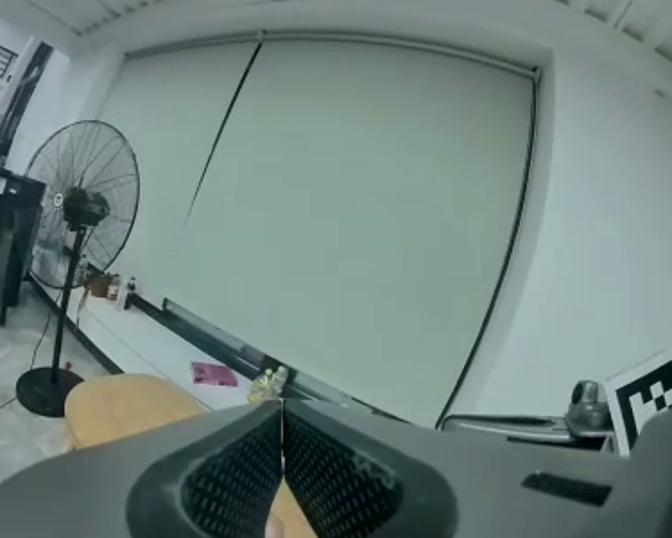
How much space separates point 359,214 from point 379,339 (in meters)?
0.623

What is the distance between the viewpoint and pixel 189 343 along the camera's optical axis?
5.085ft

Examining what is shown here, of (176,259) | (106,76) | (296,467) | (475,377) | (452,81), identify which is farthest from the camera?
(106,76)

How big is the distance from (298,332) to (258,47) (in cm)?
196.9

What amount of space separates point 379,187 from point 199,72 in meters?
1.697

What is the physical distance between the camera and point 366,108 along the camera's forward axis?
4.627ft

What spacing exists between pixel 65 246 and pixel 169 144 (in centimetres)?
112.1

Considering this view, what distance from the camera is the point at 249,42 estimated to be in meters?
1.608

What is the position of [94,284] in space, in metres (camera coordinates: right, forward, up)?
(-1.733, 1.482, -0.105)

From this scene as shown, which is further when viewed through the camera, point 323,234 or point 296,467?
point 323,234

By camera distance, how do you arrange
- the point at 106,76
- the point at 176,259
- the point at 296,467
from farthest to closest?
the point at 106,76 → the point at 176,259 → the point at 296,467

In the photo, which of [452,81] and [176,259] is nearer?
[452,81]

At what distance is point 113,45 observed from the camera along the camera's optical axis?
1.743 m

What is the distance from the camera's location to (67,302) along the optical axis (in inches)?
36.39

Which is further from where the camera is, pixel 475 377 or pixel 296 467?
pixel 475 377

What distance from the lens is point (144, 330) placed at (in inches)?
56.40

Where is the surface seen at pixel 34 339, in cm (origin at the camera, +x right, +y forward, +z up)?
(-210.4, 117.1, -51.1)

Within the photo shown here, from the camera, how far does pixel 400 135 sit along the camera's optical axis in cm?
136.6

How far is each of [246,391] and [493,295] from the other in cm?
134.0

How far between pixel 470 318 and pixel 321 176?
40.25 inches

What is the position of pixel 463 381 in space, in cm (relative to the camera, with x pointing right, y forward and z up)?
(62.1, 122.2, -52.5)

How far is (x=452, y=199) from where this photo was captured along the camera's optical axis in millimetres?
1301

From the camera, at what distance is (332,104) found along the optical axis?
144.4 cm
